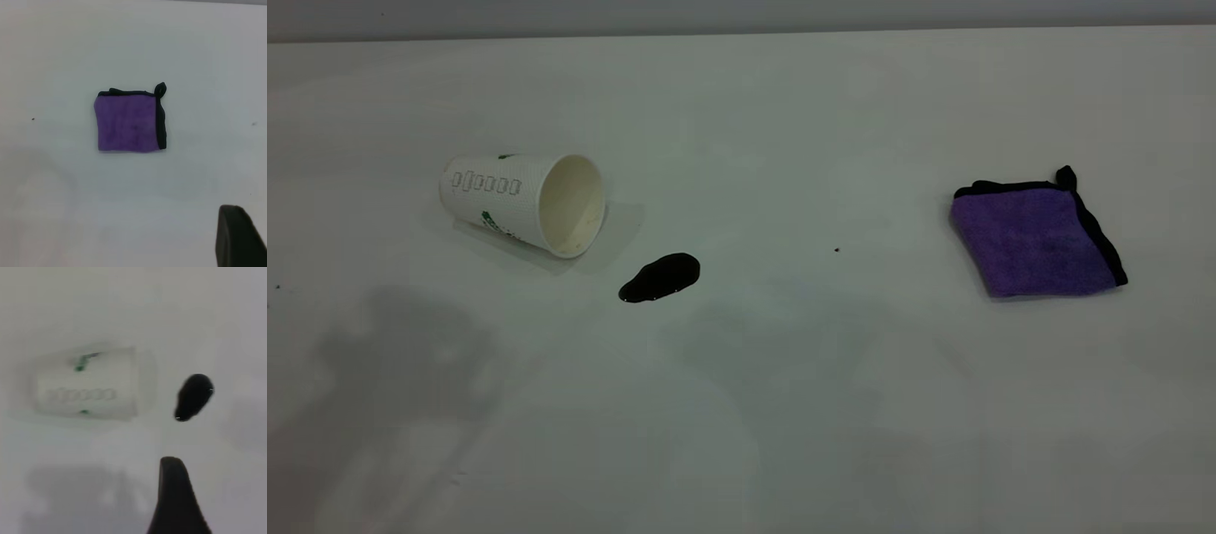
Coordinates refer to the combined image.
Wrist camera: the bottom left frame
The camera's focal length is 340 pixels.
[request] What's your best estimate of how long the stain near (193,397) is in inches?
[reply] 2.9
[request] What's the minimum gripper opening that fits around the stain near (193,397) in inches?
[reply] 1.5
